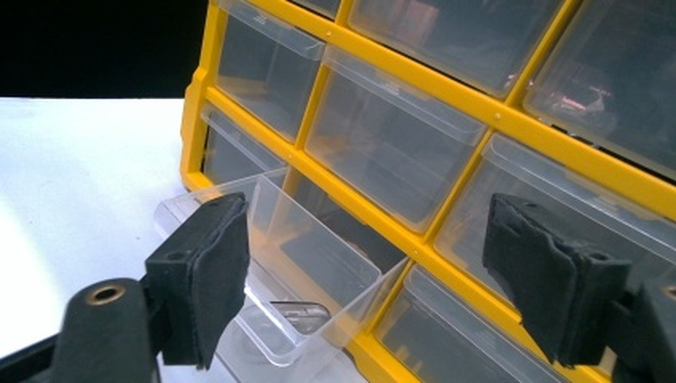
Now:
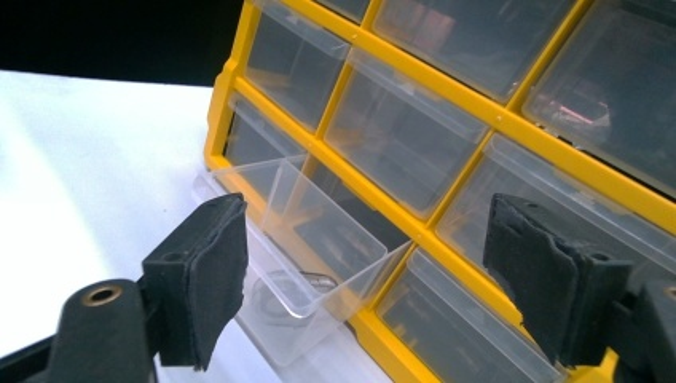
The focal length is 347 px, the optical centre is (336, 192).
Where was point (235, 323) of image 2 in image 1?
[219, 360]
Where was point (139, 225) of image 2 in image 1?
[108, 257]
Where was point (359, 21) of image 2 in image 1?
[333, 17]
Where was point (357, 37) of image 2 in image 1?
[332, 34]
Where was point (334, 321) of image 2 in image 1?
[331, 349]
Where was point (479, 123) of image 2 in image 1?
[475, 123]
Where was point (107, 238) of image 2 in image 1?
[71, 276]
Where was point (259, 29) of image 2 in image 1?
[227, 34]
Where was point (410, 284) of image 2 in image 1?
[411, 301]
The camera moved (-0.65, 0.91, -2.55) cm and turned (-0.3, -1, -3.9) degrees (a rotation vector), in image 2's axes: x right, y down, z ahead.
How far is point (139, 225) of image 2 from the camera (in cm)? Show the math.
In image 1: (108, 257)
Lens distortion: small
Without the rotation = (108, 257) rotated by (0.3, 1, 3.9) degrees = (113, 239)
Parallax in x = 113 - 139 = -26 px
Pixels from centre = 113 - 336 = -223 px
Depth = (focal length × move right - pixels from centre × move ahead) / parallax = (347 × (-0.65) - (-223) × (-2.55)) / (-26) = (-225.55 - 568.65) / (-26) = -794.2 / (-26) = 30.5 cm
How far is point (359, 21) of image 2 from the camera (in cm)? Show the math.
In image 1: (333, 17)
Lens distortion: small
Without the rotation = (333, 17) rotated by (0.3, 1, 3.9) degrees = (351, 15)
Parallax in x = 351 - 359 = -8 px, too small to triangulate
Depth ≈ 26.2 cm
